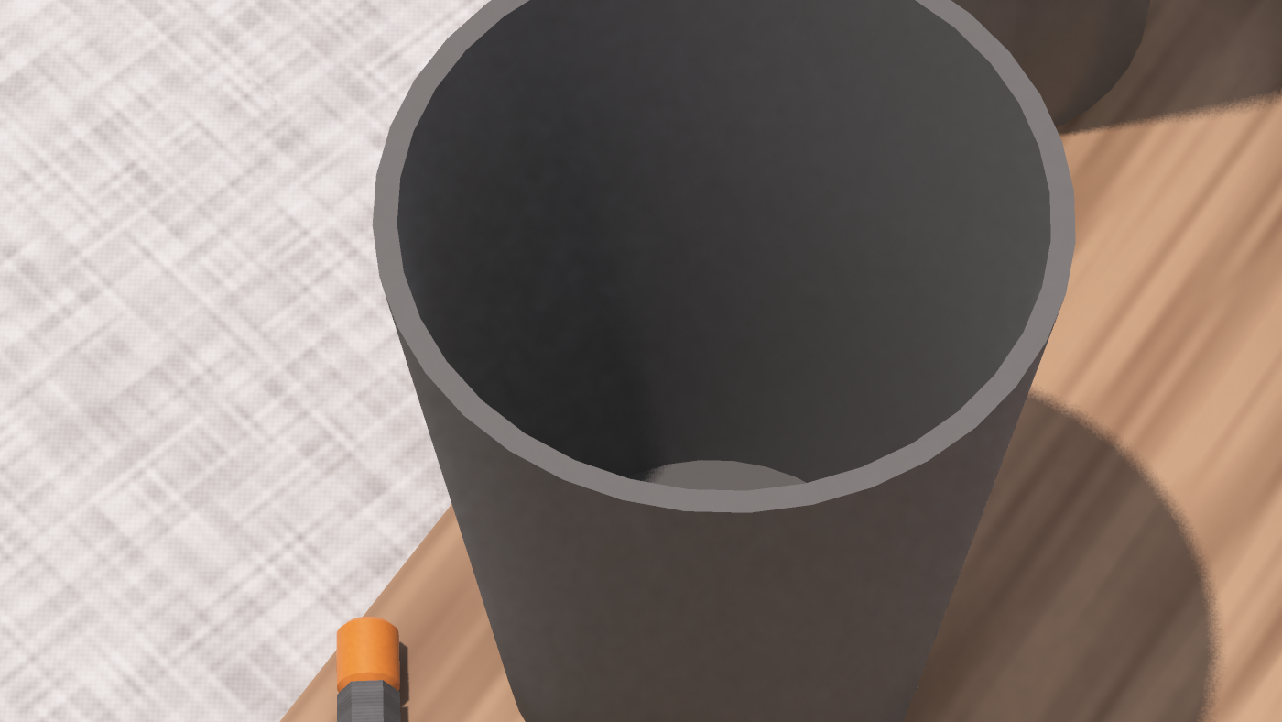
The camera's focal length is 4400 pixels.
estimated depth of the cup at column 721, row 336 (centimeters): 62
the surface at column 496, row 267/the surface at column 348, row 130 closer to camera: surface at column 496, row 267
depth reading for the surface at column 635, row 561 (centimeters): 53
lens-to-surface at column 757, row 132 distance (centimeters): 58
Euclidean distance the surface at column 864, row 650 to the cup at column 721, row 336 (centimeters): 7
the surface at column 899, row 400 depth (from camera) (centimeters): 61
